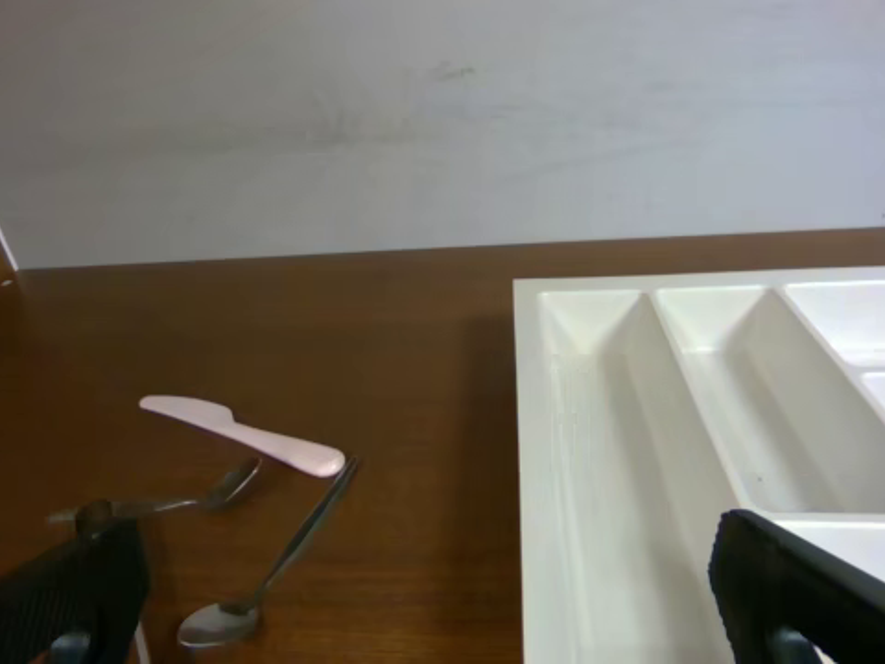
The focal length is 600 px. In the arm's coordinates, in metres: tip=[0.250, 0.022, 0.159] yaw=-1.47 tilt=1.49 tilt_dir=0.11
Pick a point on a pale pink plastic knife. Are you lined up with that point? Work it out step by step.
Pale pink plastic knife: pixel (310, 458)
Where the gripper would land if it went straight down: below the picture
Gap right in the picture ~ -0.088 m
Gap up in the picture ~ 0.208 m
Picture right, in the arm's axes = (cos(yaw), sin(yaw)) = (cos(-1.47), sin(-1.47)) = (0.101, -0.995)
Picture up, in the arm's axes = (-sin(yaw), cos(yaw)) = (0.995, 0.101)
Move = gap right * picture right + gap up * picture up = -0.088 * (0.101, -0.995) + 0.208 * (0.995, 0.101) = (0.198, 0.109) m
Target = tip + move = (0.250, 0.022) + (0.198, 0.109) = (0.448, 0.131) m
Distance to move = sqrt(0.198**2 + 0.109**2) = 0.226 m
Lined up (within 0.02 m)? 0.226 >= 0.02, so no
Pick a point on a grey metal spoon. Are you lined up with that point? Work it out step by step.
Grey metal spoon: pixel (224, 620)
Where the gripper would land if it went straight down: below the picture
Gap right in the picture ~ -0.107 m
Gap up in the picture ~ 0.101 m
Picture right, in the arm's axes = (cos(yaw), sin(yaw)) = (cos(-1.47), sin(-1.47)) = (0.101, -0.995)
Picture up, in the arm's axes = (-sin(yaw), cos(yaw)) = (0.995, 0.101)
Move = gap right * picture right + gap up * picture up = -0.107 * (0.101, -0.995) + 0.101 * (0.995, 0.101) = (0.090, 0.117) m
Target = tip + move = (0.250, 0.022) + (0.090, 0.117) = (0.340, 0.139) m
Distance to move = sqrt(0.090**2 + 0.117**2) = 0.148 m
Lined up (within 0.02 m)? 0.148 >= 0.02, so no
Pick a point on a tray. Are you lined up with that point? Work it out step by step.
Tray: pixel (797, 395)
Where the gripper would land if it went straight down: below the picture
Gap right in the picture ~ 0.203 m
Gap up in the picture ~ 0.220 m
Picture right, in the arm's axes = (cos(yaw), sin(yaw)) = (cos(-1.47), sin(-1.47)) = (0.101, -0.995)
Picture up, in the arm's axes = (-sin(yaw), cos(yaw)) = (0.995, 0.101)
Move = gap right * picture right + gap up * picture up = 0.203 * (0.101, -0.995) + 0.220 * (0.995, 0.101) = (0.239, -0.180) m
Target = tip + move = (0.250, 0.022) + (0.239, -0.180) = (0.489, -0.158) m
Distance to move = sqrt(0.239**2 + (-0.180)**2) = 0.299 m
Lined up (within 0.02 m)? 0.299 >= 0.02, so no
